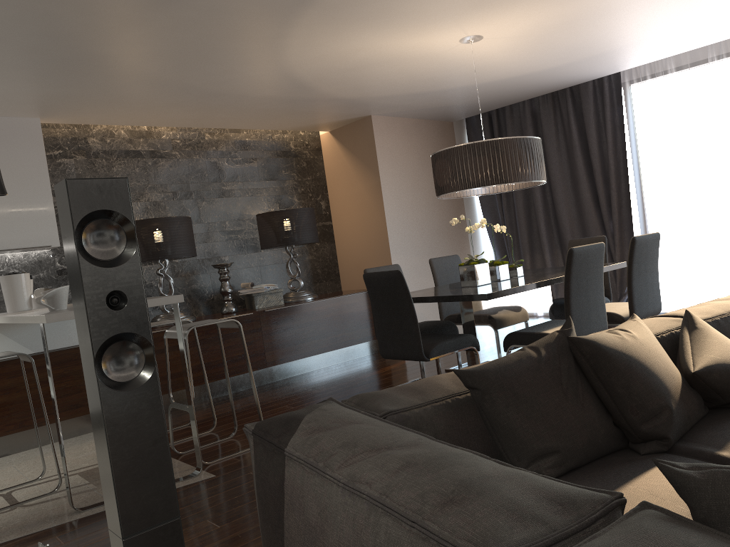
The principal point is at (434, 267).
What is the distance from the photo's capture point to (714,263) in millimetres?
6172

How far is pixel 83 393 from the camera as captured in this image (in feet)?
15.6

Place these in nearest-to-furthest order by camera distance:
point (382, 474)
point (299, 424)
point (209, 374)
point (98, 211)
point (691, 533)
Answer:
point (691, 533) < point (98, 211) < point (382, 474) < point (299, 424) < point (209, 374)

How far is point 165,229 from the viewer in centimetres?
535

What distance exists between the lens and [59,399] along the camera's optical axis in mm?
4652

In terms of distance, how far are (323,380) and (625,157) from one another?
12.4ft

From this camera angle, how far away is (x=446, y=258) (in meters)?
5.46

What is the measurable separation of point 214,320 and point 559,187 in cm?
431

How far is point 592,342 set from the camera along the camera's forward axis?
185 centimetres

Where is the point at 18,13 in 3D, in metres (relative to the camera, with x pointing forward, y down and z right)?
(3.11, -1.26, -2.06)

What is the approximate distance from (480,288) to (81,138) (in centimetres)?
392

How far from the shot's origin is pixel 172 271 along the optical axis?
19.6ft

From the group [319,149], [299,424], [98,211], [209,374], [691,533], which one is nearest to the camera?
[691,533]

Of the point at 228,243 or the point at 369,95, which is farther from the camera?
the point at 228,243

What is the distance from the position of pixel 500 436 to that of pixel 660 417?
47 centimetres

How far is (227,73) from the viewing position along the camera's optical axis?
178 inches

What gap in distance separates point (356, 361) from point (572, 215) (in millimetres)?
2845

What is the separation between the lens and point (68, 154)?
17.8 feet

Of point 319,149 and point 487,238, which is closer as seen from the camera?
point 319,149

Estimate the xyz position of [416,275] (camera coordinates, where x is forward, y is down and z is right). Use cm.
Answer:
(684, 10, -19)

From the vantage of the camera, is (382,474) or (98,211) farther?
(382,474)

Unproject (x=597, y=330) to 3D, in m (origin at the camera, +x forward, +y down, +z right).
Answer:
(3.71, 0.38, 0.97)

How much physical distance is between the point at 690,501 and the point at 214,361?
5153 mm
